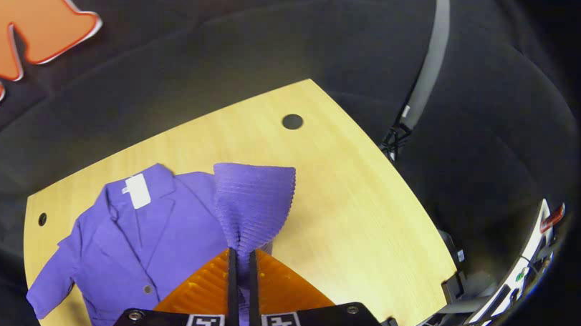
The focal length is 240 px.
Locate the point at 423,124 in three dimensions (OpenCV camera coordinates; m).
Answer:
(0.522, -0.160, 0.771)

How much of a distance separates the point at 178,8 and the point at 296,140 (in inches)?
16.00

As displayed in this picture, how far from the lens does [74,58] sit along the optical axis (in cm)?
21.6

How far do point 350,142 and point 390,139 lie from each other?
66.1cm

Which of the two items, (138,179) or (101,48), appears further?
(138,179)

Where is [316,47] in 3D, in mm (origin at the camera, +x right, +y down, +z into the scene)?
(81, -323, 513)

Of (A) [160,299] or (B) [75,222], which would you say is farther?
(B) [75,222]

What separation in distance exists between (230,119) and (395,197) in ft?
1.521

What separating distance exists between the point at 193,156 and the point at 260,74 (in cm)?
28.8

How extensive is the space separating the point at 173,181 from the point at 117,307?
0.357 meters

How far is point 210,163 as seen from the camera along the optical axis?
51.0 centimetres

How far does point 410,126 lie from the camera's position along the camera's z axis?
898 mm

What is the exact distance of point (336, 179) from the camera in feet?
1.586

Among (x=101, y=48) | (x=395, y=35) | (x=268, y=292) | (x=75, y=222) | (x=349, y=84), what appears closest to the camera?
(x=268, y=292)

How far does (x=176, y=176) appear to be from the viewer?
47.9 cm

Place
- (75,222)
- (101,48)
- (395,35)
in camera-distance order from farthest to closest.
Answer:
(395,35) → (75,222) → (101,48)

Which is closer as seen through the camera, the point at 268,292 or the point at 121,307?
the point at 268,292

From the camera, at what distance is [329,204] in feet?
1.482

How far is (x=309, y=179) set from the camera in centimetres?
48.6

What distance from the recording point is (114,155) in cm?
52.5

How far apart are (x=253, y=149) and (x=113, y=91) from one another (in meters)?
0.347

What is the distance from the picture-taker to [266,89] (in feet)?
2.020

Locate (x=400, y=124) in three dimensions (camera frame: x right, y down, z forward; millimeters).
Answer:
(508, -187, 949)
